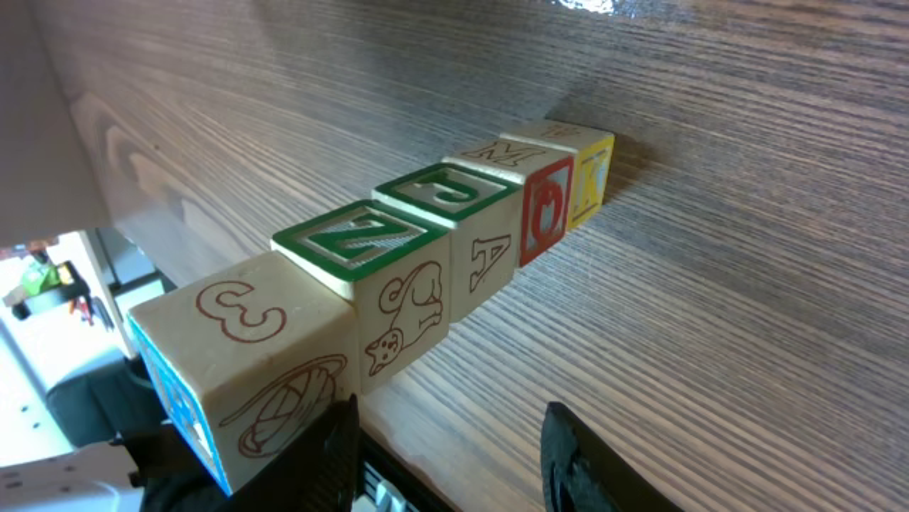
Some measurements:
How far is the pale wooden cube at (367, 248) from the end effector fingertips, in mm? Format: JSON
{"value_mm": 40}
